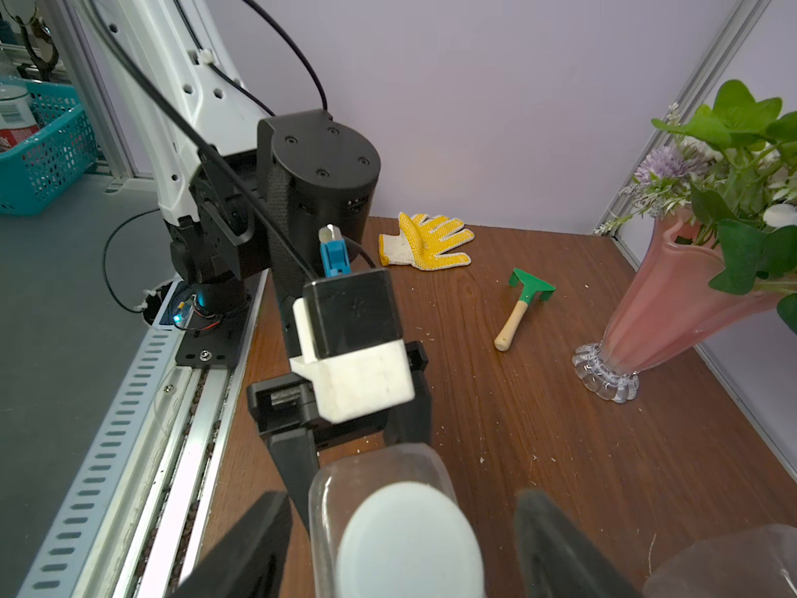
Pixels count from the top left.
(1) Looking at this photo, what's the depth of the white cap @ (x=410, y=570), in mm? Roughly is fine. Answer in a sentence.
Solution: The estimated depth of the white cap @ (x=410, y=570) from the camera is 80 mm.
(2) In the left-right direction, how far is the white cap @ (x=410, y=570) from the fingers, in mm? Roughly is fine. Answer in a sentence.
Solution: With respect to the gripper tips, the lateral displacement of the white cap @ (x=410, y=570) is 5 mm right.
